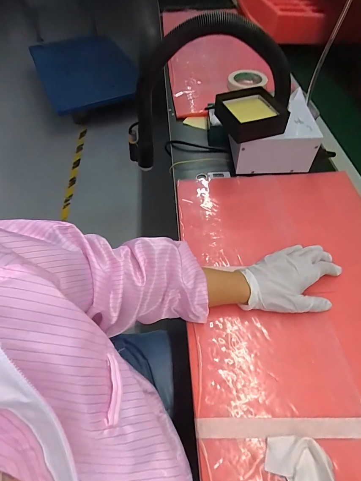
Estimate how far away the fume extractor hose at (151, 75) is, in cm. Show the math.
Opposite edges: (135, 90), (290, 90)
Physical size ≈ 29.2 cm
Apparent size = 290 − 135 = 155 px
Focal length ≈ 280 px
Distance = focal length × physical size ÷ apparent size = 280 × 29.2 ÷ 155 = 52.7 cm
